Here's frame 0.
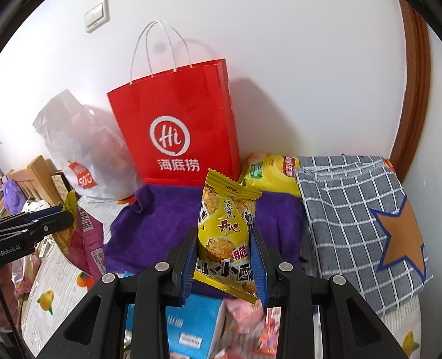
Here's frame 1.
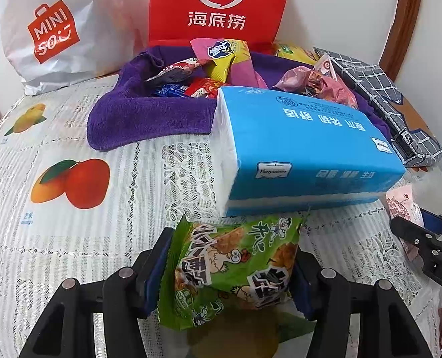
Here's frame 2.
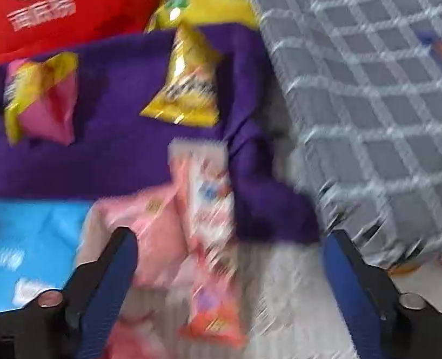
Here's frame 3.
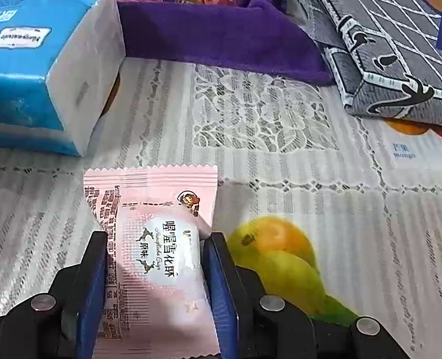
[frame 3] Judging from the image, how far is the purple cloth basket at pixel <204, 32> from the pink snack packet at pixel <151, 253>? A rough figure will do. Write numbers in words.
one hundred thirty-six millimetres

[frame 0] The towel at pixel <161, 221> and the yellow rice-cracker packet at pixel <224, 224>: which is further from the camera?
the towel

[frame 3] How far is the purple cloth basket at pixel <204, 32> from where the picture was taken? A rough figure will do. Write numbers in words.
one hundred eighty millimetres

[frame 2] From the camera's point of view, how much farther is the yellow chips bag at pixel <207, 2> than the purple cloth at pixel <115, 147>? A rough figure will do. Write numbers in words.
forty-eight millimetres

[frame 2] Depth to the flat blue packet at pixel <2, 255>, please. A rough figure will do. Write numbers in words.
one hundred sixty-nine millimetres

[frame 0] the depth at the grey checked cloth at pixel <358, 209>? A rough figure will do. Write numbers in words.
two hundred seventy-three millimetres

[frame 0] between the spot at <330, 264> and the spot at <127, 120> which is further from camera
the spot at <127, 120>

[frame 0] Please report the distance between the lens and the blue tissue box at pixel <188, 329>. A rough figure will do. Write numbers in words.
one hundred fifty-two millimetres

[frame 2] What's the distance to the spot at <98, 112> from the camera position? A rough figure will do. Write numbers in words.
three hundred eight millimetres

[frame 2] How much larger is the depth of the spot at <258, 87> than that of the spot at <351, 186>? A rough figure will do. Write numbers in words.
sixty-four millimetres

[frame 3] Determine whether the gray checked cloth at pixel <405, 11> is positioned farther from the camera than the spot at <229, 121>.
yes

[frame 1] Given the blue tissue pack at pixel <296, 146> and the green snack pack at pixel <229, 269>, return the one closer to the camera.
the green snack pack

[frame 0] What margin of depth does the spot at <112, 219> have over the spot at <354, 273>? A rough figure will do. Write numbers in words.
one hundred ninety-four millimetres

